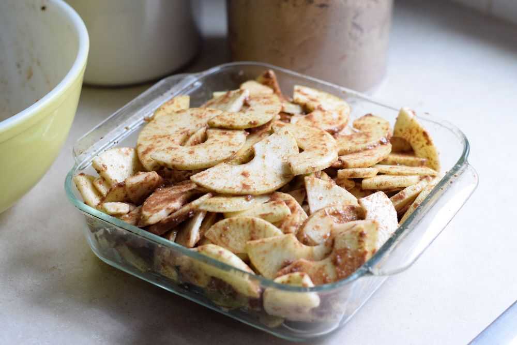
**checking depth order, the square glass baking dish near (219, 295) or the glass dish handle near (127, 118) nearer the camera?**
square glass baking dish

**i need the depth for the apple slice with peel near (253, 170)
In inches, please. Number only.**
25.5

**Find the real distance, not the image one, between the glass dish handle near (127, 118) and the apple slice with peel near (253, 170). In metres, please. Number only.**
0.138

